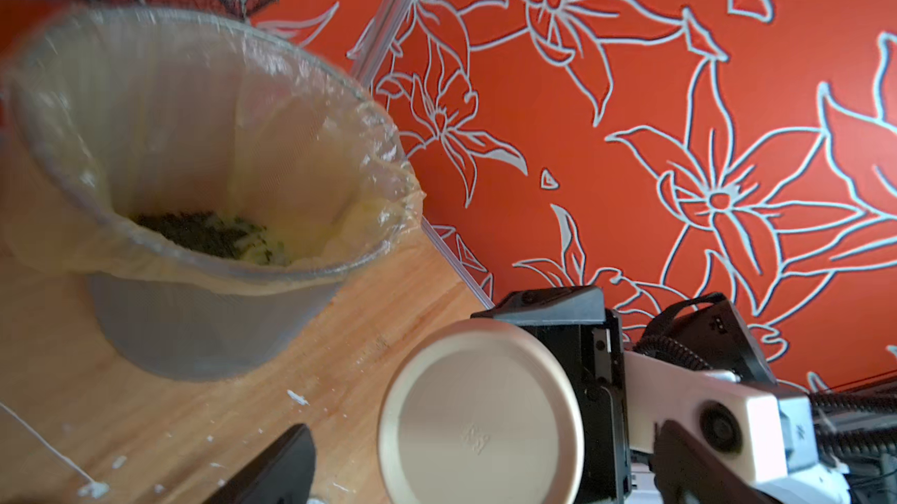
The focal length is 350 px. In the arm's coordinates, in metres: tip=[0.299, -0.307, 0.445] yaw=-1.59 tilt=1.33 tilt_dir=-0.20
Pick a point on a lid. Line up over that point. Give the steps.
Lid: pixel (480, 422)
Where the gripper would land: (378, 490)
Offset right in the picture ≈ 0.025 m
Offset up in the picture ≈ 0.019 m
Picture right, in the arm's axes = (cos(yaw), sin(yaw)) = (cos(-1.59), sin(-1.59)) = (-0.019, -1.000)
Picture up, in the arm's axes = (-sin(yaw), cos(yaw)) = (1.000, -0.019)
Move = offset right × picture right + offset up × picture up = 0.025 × (-0.019, -1.000) + 0.019 × (1.000, -0.019) = (0.019, -0.025) m
Target = tip + move = (0.299, -0.307) + (0.019, -0.025) = (0.318, -0.332) m
Distance to move = √(0.019² + (-0.025)²) = 0.031 m
Lined up already (within 0.02 m)? 0.031 ≥ 0.02, so no
